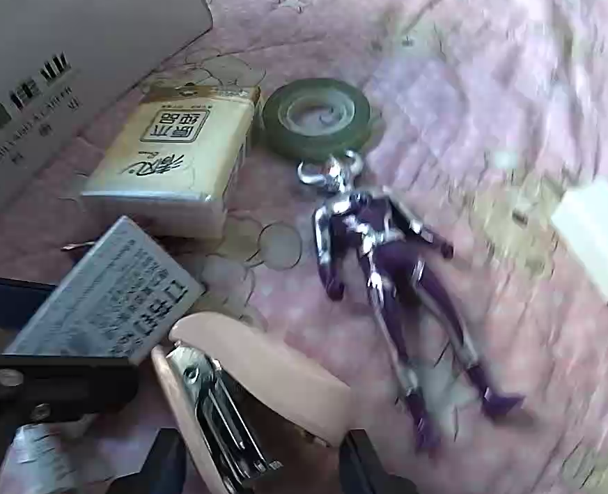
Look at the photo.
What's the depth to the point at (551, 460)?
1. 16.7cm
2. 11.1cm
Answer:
2. 11.1cm
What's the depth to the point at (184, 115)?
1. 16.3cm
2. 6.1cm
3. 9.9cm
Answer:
1. 16.3cm
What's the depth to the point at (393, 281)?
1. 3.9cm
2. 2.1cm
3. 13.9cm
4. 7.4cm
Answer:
3. 13.9cm
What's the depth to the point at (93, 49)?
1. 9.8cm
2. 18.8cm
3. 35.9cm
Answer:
2. 18.8cm
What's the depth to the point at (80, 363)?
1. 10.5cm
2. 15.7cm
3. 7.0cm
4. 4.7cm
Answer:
1. 10.5cm
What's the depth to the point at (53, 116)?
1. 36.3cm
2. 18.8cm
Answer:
2. 18.8cm
